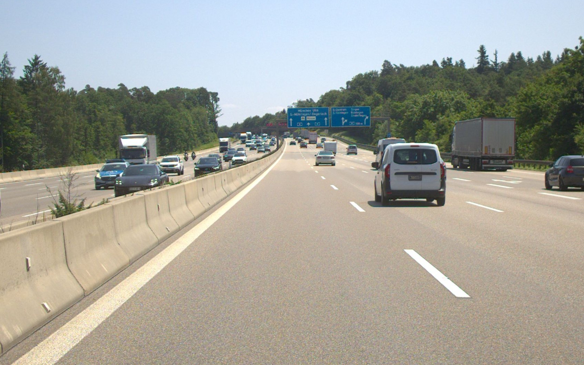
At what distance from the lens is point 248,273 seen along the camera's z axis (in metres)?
15.0

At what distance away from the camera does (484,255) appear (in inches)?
691

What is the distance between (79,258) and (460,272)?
16.8ft

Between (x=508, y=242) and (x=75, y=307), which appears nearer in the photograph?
(x=75, y=307)

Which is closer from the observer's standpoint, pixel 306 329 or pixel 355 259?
pixel 306 329

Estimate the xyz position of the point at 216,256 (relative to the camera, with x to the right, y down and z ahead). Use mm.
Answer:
(-1096, 1072, 17239)

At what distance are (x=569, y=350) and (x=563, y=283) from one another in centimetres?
480

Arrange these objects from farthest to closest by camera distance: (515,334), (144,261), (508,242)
(508,242), (144,261), (515,334)

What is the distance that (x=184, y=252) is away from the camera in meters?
17.8

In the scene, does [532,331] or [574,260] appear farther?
[574,260]

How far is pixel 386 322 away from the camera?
10748 mm

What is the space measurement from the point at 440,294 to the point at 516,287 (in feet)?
4.06

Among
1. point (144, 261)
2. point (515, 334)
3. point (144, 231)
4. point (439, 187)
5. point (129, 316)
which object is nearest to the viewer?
point (515, 334)

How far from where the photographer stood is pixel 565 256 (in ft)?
57.0

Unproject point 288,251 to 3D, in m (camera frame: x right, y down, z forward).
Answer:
(-0.06, 1.04, 18.19)

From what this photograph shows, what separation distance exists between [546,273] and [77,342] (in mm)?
7370

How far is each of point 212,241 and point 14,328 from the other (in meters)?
10.4

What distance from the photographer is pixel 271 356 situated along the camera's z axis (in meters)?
8.87

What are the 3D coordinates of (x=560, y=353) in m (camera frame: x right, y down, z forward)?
(2.05, 1.30, 9.08)

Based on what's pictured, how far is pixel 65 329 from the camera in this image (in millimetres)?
10196

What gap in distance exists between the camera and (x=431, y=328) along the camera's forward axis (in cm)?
1037

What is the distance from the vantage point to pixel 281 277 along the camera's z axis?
1448 centimetres

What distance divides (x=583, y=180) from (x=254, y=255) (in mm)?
30135
